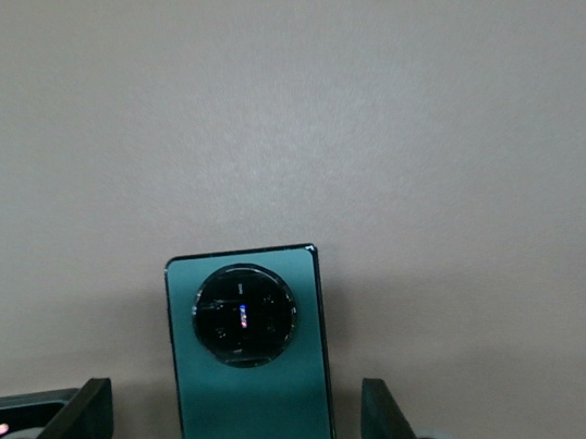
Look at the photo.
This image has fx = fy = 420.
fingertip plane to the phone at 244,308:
6 millimetres
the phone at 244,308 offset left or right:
right by 3 millimetres
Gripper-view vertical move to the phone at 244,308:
up
